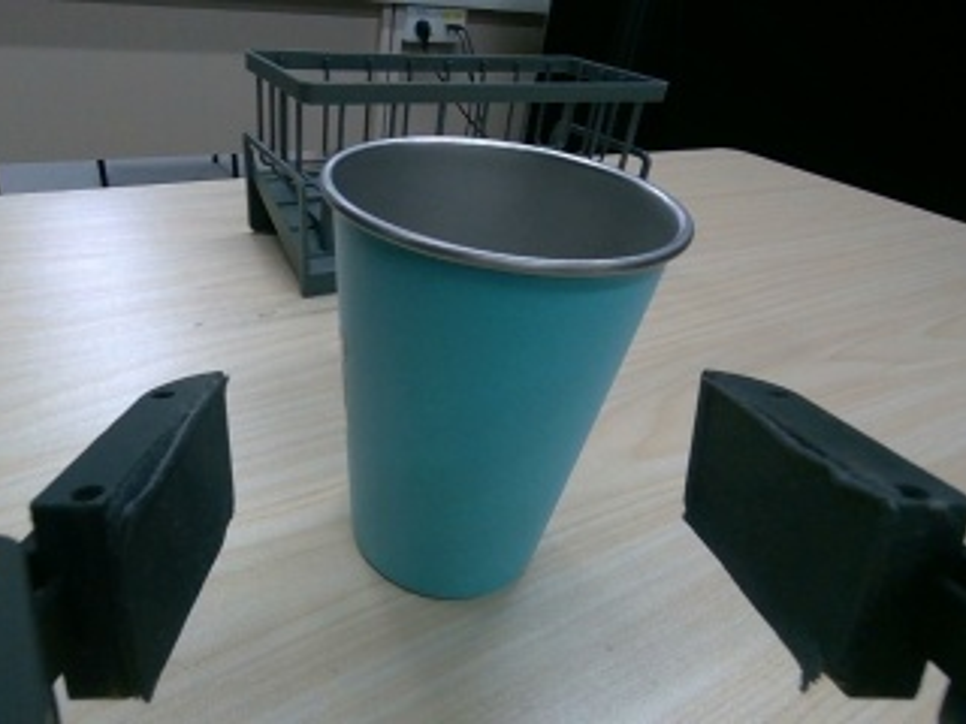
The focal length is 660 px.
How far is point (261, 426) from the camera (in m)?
0.247
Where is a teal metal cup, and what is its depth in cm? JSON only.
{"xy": [499, 387], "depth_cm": 13.5}
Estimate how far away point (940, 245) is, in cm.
51.2
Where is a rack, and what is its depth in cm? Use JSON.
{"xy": [339, 98], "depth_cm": 29.3}
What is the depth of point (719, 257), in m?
0.440
